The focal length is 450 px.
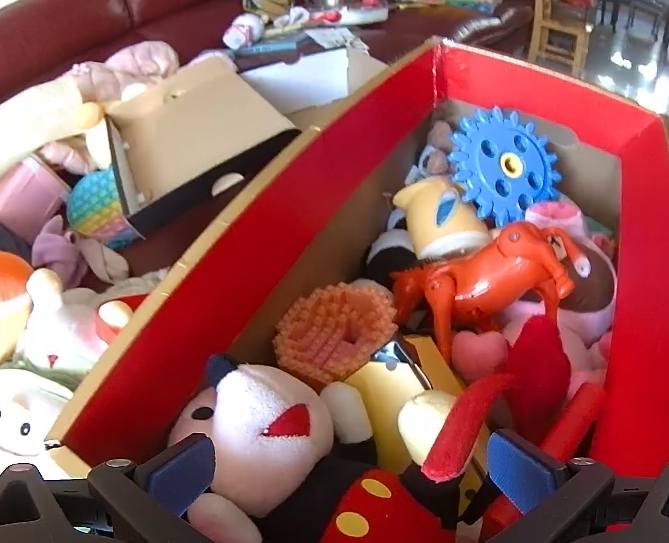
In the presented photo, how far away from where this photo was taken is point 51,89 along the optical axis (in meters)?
0.63

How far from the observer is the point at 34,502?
6.6cm

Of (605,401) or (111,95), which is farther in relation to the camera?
(111,95)

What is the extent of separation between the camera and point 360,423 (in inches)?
9.18

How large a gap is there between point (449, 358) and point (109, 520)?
24.0 centimetres

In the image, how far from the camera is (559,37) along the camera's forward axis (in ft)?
7.61

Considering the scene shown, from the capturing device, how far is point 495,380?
212 millimetres

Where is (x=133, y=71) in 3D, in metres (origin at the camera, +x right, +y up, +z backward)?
(-0.530, 0.547, -1.040)

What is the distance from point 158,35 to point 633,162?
1.33m

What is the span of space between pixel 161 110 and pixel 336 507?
2.250 ft

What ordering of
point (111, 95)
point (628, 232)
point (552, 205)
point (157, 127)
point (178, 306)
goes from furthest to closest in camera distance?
point (111, 95) → point (157, 127) → point (552, 205) → point (628, 232) → point (178, 306)

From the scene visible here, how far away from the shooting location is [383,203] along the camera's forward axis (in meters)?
0.45

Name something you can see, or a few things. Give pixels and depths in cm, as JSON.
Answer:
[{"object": "blue plastic gear wheel", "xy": [504, 163], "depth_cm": 41.2}, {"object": "orange plastic horse", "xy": [486, 275], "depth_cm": 30.5}]

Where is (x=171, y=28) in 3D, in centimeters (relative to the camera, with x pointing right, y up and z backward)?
(-51.2, 78.1, -121.8)

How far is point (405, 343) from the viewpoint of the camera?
0.24m

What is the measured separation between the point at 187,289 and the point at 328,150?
0.15 m

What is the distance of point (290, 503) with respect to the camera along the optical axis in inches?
7.36

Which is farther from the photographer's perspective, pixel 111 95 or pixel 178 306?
pixel 111 95
